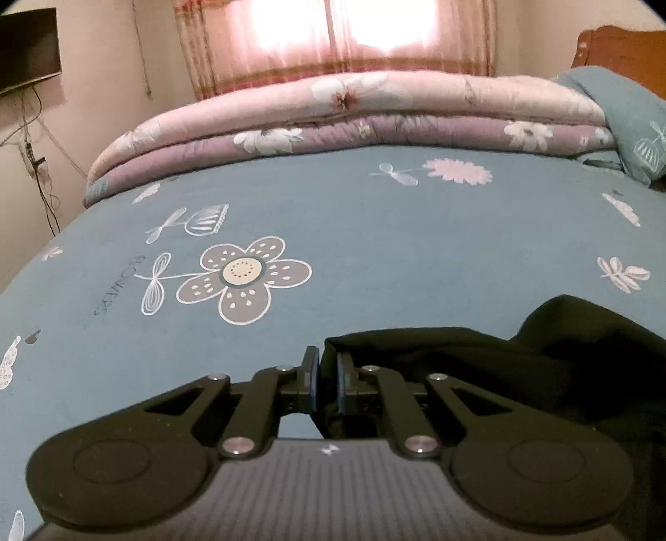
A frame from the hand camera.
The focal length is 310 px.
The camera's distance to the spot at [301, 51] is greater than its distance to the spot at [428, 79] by 42.6 in.
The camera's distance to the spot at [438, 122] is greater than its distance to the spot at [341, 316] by 14.7 in.
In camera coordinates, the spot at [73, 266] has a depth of 18.9 in.
